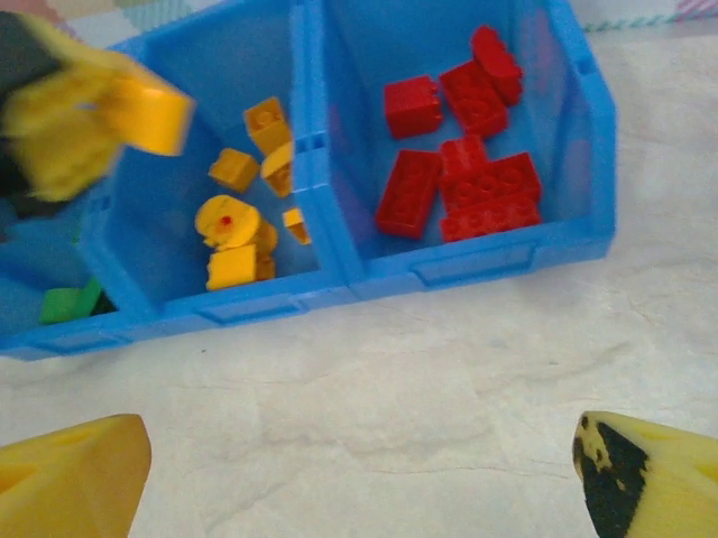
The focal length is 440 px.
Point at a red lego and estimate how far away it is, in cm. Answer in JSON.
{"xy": [405, 207], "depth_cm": 32.1}
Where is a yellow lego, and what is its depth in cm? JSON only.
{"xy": [236, 168], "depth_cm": 39.5}
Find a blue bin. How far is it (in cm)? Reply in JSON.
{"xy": [322, 55], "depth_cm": 28.3}
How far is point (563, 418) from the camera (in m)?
0.26
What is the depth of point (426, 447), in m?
0.27
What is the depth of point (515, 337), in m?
0.28
